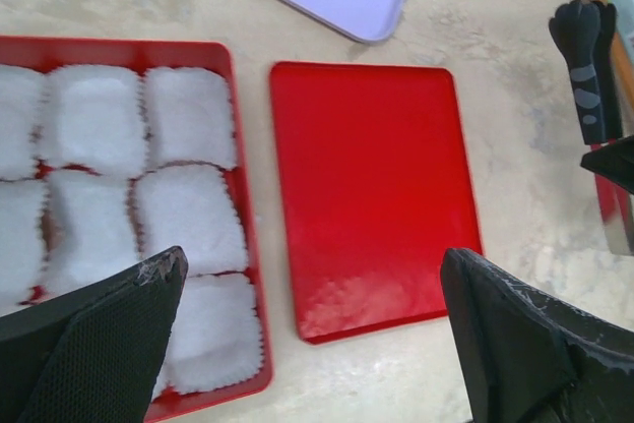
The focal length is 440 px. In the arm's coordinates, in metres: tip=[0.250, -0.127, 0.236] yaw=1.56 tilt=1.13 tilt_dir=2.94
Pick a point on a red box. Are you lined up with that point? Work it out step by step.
Red box: at (42, 54)
Spot straight below the gripper: (233, 279)
Error right in the image: about -0.145 m
Error up in the image: about 0.147 m
Image right, in the arm's axes = (cos(yaw), sin(yaw)) = (cos(1.56), sin(1.56)) = (0.011, 1.000)
Image up, in the arm's axes = (-sin(yaw), cos(yaw)) = (-1.000, 0.011)
Move = error right * image right + error up * image up = -0.145 * (0.011, 1.000) + 0.147 * (-1.000, 0.011) = (-0.149, -0.143) m
Target = tip + move = (0.250, -0.127) + (-0.149, -0.143) = (0.101, -0.270) m
Length of the move = sqrt((-0.149)^2 + (-0.143)^2) = 0.207 m
Lined up (within 0.02 m)? 0.207 >= 0.02, so no
